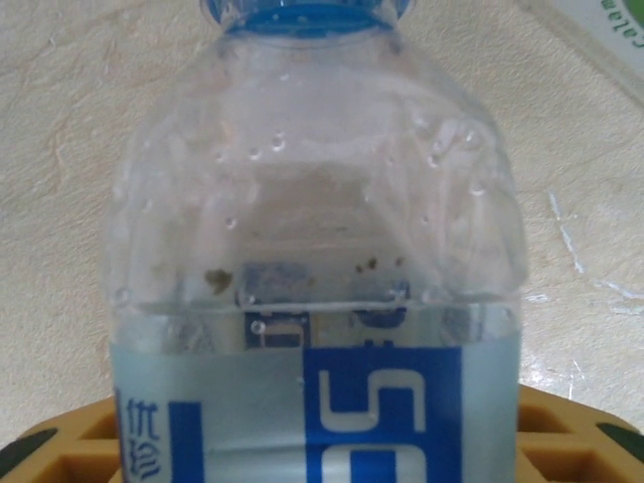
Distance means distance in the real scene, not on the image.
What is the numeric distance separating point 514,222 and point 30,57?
0.394 feet

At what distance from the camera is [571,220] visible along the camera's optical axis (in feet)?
0.309

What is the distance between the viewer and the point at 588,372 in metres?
0.099

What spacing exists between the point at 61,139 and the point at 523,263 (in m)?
0.115

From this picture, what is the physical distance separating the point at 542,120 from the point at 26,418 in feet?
0.493

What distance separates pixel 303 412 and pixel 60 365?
8.4 centimetres

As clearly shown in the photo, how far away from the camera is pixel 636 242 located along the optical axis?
0.311 ft

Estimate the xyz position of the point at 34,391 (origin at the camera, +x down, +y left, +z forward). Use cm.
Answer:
(4.0, 7.4, 10.1)

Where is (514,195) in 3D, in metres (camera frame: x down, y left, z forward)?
(-0.010, -0.047, 0.093)

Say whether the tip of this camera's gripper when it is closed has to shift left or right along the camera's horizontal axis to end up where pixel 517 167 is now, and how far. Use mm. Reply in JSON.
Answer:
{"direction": "right", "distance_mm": 47}

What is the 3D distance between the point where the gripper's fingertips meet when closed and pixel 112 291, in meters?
0.055

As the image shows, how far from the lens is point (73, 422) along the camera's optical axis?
6.8 cm

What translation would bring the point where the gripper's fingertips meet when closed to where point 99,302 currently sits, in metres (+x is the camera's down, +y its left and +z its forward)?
(-0.018, 0.056, 0.004)

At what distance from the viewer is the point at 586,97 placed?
0.091 metres

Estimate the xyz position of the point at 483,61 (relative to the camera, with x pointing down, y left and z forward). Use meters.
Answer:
(-0.041, -0.038, 0.090)

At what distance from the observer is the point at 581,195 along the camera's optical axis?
93mm

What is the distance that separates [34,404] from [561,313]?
0.138 m

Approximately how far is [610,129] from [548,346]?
0.179ft

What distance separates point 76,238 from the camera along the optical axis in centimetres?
9.6

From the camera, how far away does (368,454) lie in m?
0.047

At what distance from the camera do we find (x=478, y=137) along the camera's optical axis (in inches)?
3.55
